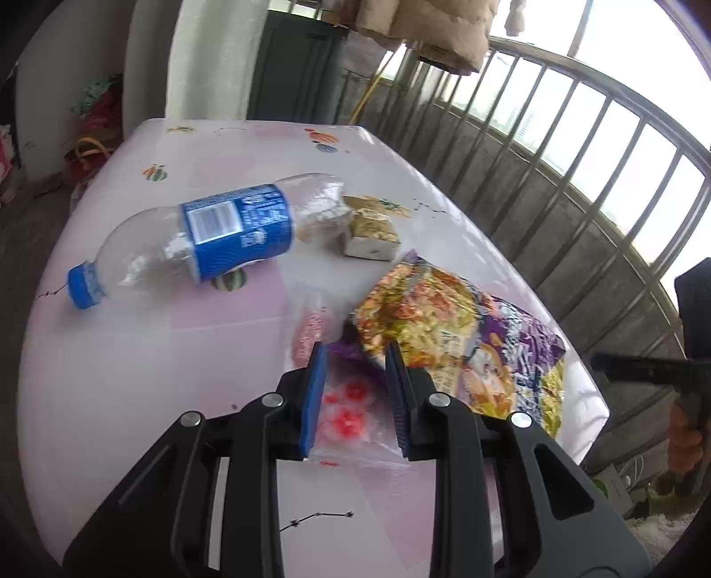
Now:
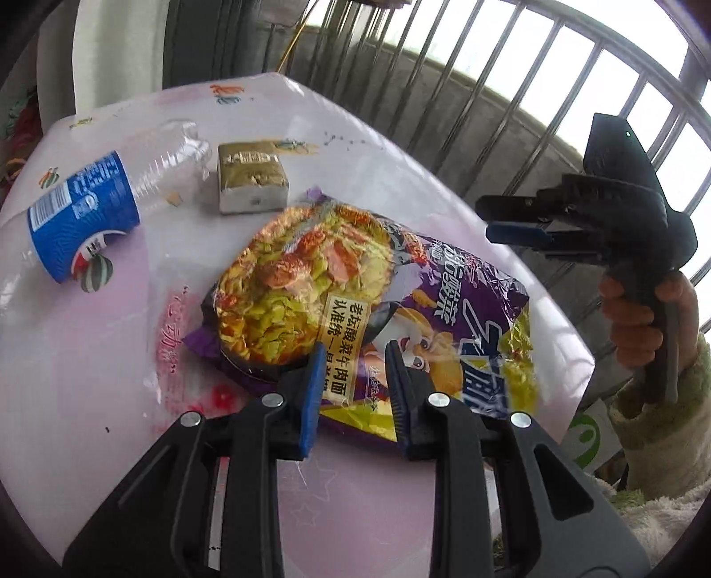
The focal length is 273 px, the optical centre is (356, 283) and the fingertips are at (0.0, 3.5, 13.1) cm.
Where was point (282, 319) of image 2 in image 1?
[409, 338]
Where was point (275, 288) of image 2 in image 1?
[401, 318]
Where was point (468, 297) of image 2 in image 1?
[523, 344]
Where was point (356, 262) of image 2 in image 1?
[452, 308]
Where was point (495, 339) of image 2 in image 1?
[538, 378]
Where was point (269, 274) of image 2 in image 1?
[395, 308]
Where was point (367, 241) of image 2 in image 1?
[457, 295]
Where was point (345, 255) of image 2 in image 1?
[445, 303]
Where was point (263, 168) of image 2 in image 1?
[381, 225]
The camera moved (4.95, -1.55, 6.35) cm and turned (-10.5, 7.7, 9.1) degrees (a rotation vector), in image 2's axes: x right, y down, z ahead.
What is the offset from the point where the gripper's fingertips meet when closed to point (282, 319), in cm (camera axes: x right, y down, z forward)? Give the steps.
Same point in image 1: (409, 338)
Lens distortion: small
Corrected for the turn = (409, 338) rotated by (10.5, -7.7, -9.1) degrees = (375, 281)
Parallax in x = 375 - 282 = 93 px
Pixels from centre = 375 - 356 = 19 px
Depth = (focal length × move right - pixels from centre × move ahead) / parallax = (273 × 4.95 - 19 × 6.35) / 93 = (1351.35 - 120.65) / 93 = 1230.7 / 93 = 13.2 cm
Right of the camera = (x - centre x) × depth / focal length = (282 - 356) × 13.2 / 273 = -3.6 cm
Down from the camera = (y - centre y) × depth / focal length = (319 - 283) × 13.2 / 273 = 1.7 cm
Offset = (right, down, depth) - fingertips = (-3.6, 1.7, 13.2) - (0.0, 3.5, 13.1) = (-3.6, -1.8, 0.1) cm
Is that point where the fingertips would close? maybe
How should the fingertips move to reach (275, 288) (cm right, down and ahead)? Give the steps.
Same point in image 1: (401, 318)
Lens distortion: small
Corrected for the turn = (401, 318) rotated by (10.5, -7.7, -9.1) degrees = (365, 263)
Parallax in x = 365 - 275 = 90 px
Pixels from centre = 365 - 356 = 9 px
Depth = (focal length × move right - pixels from centre × move ahead) / parallax = (273 × 4.95 - 9 × 6.35) / 90 = (1351.35 - 57.15) / 90 = 1294.2 / 90 = 14.4 cm
Right of the camera ≈ -4.4 cm
Down from the camera ≈ 0.3 cm
Offset = (right, down, depth) - fingertips = (-4.4, 0.3, 14.4) - (0.0, 3.5, 13.1) = (-4.4, -3.2, 1.3) cm
Is that point where the fingertips would close? no
